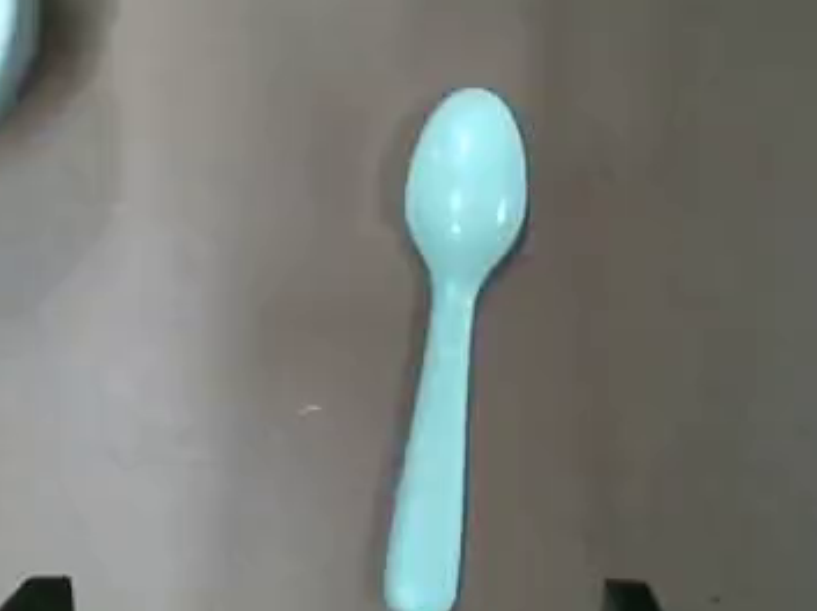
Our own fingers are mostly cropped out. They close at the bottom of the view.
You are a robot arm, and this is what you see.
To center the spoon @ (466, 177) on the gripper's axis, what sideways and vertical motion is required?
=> It's 29 mm right and 74 mm up.
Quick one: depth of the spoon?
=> Close to 265 mm.
